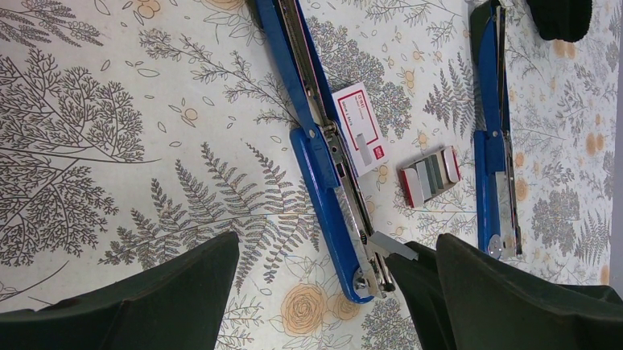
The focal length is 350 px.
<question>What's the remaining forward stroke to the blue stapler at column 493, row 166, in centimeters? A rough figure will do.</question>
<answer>Approximately 19cm.</answer>
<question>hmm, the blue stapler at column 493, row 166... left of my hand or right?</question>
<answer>Right.</answer>
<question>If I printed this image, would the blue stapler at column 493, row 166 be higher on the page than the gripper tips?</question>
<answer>Yes.</answer>
